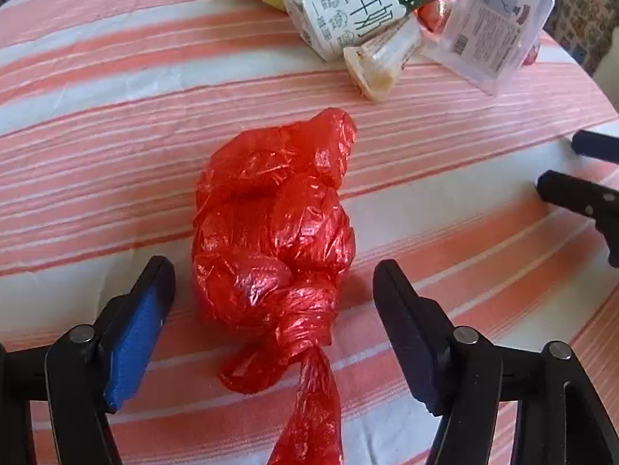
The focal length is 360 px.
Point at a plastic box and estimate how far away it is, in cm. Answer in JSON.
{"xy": [503, 6], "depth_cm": 15.6}
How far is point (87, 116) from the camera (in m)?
0.17
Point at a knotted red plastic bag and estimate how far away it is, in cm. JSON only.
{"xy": [273, 245], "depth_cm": 9.1}
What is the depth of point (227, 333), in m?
0.11
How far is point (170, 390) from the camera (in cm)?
10.1
